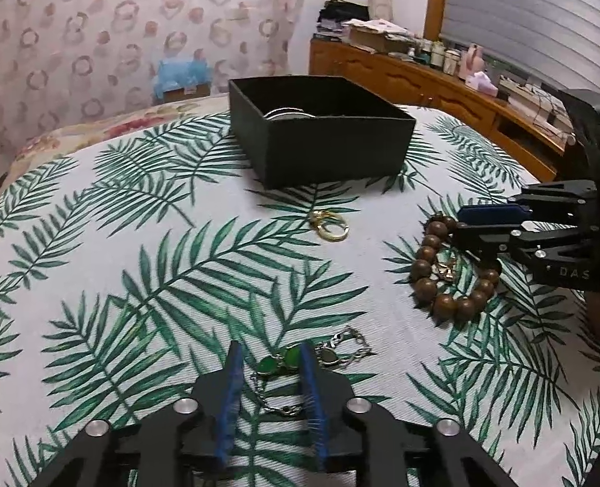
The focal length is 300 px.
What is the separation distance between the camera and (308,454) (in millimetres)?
97

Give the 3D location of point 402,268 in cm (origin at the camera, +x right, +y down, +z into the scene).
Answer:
(6.4, 1.4, 17.6)

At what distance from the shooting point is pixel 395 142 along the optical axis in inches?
8.91

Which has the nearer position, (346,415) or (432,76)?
(346,415)

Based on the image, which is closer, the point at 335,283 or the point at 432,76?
the point at 335,283

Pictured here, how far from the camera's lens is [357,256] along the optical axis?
0.18 meters

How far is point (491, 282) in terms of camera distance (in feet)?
0.53

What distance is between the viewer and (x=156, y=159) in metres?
0.25

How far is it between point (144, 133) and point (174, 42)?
1838mm

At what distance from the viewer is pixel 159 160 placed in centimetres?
24.5

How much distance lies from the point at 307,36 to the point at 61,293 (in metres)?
2.43

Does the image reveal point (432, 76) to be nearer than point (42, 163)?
No

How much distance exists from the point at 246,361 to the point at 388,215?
0.14m

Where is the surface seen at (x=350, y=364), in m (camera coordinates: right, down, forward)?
(0.024, 0.055, 0.129)

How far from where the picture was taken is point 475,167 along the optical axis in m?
0.31

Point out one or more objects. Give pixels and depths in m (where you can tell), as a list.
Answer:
- leaf-print cloth (90, 246): 0.163 m
- black box (321, 140): 0.202 m
- silver chain bracelet (335, 355)

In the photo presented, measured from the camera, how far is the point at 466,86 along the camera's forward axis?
1.14 meters

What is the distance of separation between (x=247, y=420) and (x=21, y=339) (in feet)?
0.47
